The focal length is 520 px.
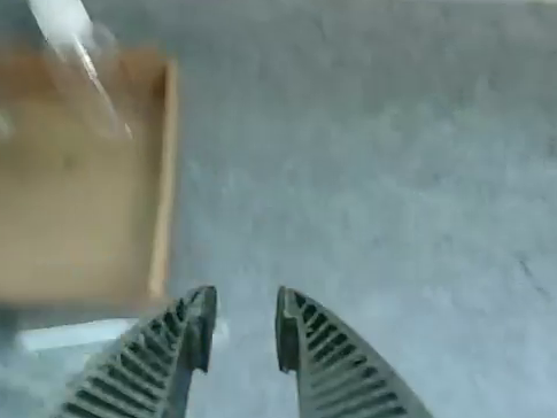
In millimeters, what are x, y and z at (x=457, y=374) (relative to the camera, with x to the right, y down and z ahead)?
(108, 100, 317)

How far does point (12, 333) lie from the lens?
30.2 centimetres

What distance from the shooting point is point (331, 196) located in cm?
34.3

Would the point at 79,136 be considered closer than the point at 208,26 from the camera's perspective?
Yes

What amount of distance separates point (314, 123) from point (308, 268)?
0.333 ft

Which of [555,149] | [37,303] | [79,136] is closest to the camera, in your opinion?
[37,303]

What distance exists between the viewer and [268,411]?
11.91 inches

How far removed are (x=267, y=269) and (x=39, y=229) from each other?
144 millimetres

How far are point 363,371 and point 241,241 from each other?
0.768 ft

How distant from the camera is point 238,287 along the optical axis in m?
0.320

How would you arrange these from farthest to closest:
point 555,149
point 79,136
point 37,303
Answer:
point 555,149, point 79,136, point 37,303

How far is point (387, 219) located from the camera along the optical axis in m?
0.341

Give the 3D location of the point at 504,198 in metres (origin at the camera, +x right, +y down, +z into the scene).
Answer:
(0.151, -0.007, 0.353)

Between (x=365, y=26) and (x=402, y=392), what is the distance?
342 millimetres

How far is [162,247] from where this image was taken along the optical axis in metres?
0.288

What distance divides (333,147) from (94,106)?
164 mm

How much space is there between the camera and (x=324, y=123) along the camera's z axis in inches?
14.12

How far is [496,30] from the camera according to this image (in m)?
0.397

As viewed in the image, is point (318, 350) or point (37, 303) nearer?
point (318, 350)

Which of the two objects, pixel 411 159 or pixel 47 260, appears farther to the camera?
pixel 411 159

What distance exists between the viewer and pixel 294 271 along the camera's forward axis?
326mm

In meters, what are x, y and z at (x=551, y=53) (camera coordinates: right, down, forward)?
(0.204, -0.116, 0.395)

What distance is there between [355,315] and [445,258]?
0.070 meters
